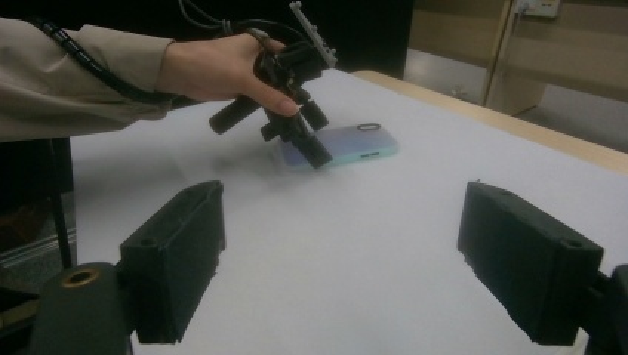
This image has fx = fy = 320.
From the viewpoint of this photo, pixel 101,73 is 29 cm away.
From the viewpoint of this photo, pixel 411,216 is 31 cm away.
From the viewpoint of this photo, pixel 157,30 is 83 cm away.
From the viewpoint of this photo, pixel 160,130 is 48 cm away.
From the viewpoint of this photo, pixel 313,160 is 36 cm away.
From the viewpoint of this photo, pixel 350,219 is 31 cm away.
